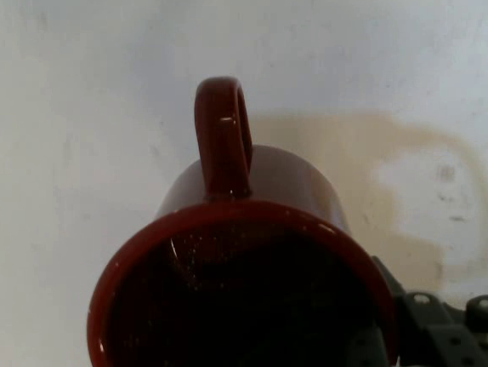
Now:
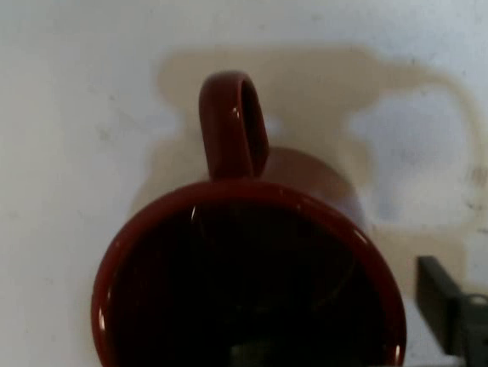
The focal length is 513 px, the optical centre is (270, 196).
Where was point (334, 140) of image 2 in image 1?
[330, 148]
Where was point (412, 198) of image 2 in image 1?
[395, 194]
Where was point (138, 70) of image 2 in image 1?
[180, 101]
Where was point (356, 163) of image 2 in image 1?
[348, 166]
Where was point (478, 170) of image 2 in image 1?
[446, 169]
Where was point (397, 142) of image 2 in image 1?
[379, 149]
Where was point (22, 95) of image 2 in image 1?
[95, 123]
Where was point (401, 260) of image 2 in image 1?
[389, 246]
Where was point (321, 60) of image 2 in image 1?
[317, 87]
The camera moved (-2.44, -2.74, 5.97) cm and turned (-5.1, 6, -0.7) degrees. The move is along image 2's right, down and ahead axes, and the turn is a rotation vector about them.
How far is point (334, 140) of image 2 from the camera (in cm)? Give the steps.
In image 1: (330, 148)
Lens distortion: small
With the camera's turn undone = (330, 148) rotated by (5.1, -6, 0.7) degrees = (277, 102)
Parallax in x = 277 - 334 = -57 px
Pixels from centre = 277 - 270 = 7 px
Depth = (focal length * move right - pixels from centre * move ahead) / parallax = (513 * (-2.44) - 7 * 5.97) / (-57) = (-1251.72 - 41.79) / (-57) = -1293.51 / (-57) = 22.7 cm
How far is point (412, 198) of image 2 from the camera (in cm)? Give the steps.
In image 1: (395, 194)
Lens distortion: small
With the camera's turn undone = (395, 194) rotated by (5.1, -6, 0.7) degrees = (340, 150)
Parallax in x = 340 - 412 = -72 px
Pixels from centre = 340 - 270 = 70 px
Depth = (focal length * move right - pixels from centre * move ahead) / parallax = (513 * (-2.44) - 70 * 5.97) / (-72) = (-1251.72 - 417.9) / (-72) = -1669.62 / (-72) = 23.2 cm
